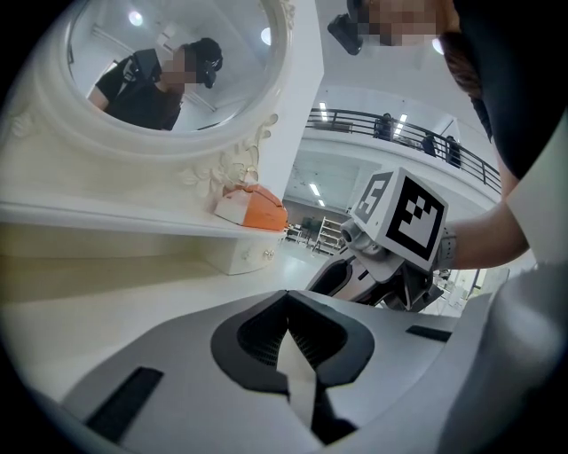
the camera and point (385, 272) more than 4 centimeters apart?
a. Yes
b. No
a.
please estimate depth for point (393, 137)
a. 197.3 centimeters
b. 303.6 centimeters
a.
What's the depth of point (236, 254) in this frame?
a. 22.1 centimeters
b. 10.4 centimeters
c. 32.1 centimeters
d. 15.2 centimeters
a.
What is the distance between the camera and point (193, 176)?
a. 44.6 centimeters
b. 94.9 centimeters
c. 20.9 centimeters
d. 9.8 centimeters
c.
From the camera's point of view, is point (336, 256) or point (235, 282) farther away?
a. point (235, 282)
b. point (336, 256)
a.
